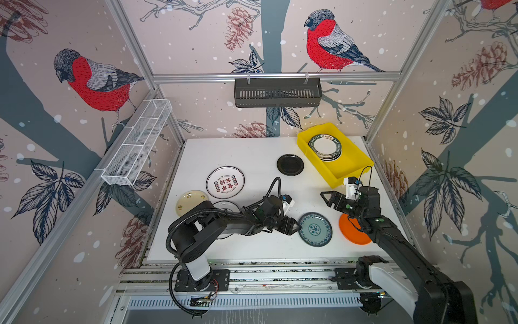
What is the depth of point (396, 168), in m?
1.017
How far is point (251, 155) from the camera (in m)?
1.167
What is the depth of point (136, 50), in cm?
84.8
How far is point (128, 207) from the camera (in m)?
0.808
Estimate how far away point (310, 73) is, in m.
0.979
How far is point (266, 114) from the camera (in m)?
1.172
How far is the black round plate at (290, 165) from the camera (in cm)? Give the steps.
Edges: (276, 165), (304, 165)
Actual size ≈ 15.5 cm
Size in pixels = 304 − 276 = 28 px
Focal length ≈ 200 px
Depth = focal length × actual size ÷ size in pixels = 200 × 15.5 ÷ 28 = 110.7 cm
